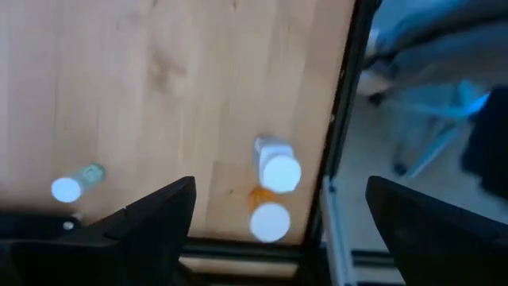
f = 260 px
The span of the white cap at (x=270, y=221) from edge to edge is 0.046 m.
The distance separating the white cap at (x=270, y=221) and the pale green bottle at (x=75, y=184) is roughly 0.204 m.
